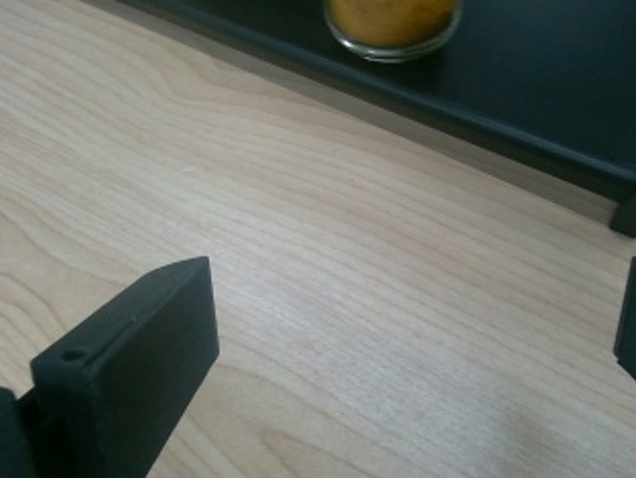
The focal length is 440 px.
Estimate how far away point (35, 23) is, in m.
0.217
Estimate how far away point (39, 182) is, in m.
0.162
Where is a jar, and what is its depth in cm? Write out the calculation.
Position in the image: (393, 23)
Edges: (330, 31), (454, 31)
Span in pixels = 454 - 330 = 124 px
Real span: about 5.1 cm
Depth = focal length * real span / span in pixels = 440 * 5.1 / 124 = 18.1 cm
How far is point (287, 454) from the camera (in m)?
0.113
